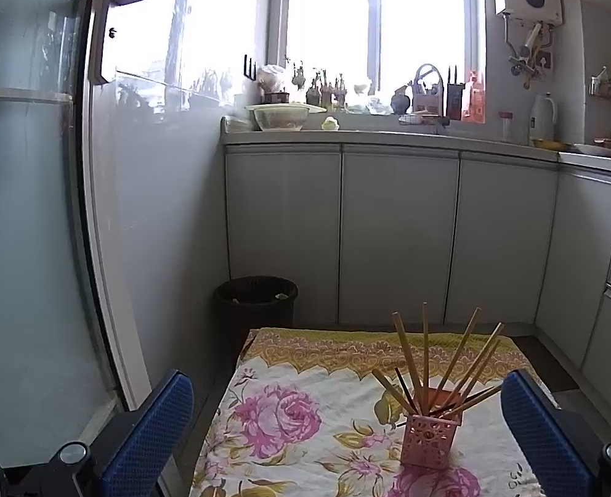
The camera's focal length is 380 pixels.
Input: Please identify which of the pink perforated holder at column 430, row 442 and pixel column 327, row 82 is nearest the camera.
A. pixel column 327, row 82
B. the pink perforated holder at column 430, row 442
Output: B.
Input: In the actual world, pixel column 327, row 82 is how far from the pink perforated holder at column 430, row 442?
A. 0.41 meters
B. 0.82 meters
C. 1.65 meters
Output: C.
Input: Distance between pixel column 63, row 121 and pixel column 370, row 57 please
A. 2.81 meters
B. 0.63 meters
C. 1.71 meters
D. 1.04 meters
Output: C.
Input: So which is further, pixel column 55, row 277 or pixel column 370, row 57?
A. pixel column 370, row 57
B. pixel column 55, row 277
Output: A.
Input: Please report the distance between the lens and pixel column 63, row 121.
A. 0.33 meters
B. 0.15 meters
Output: A.
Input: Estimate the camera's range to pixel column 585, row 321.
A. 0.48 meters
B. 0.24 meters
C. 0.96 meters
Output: C.
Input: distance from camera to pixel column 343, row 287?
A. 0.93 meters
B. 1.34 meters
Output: B.
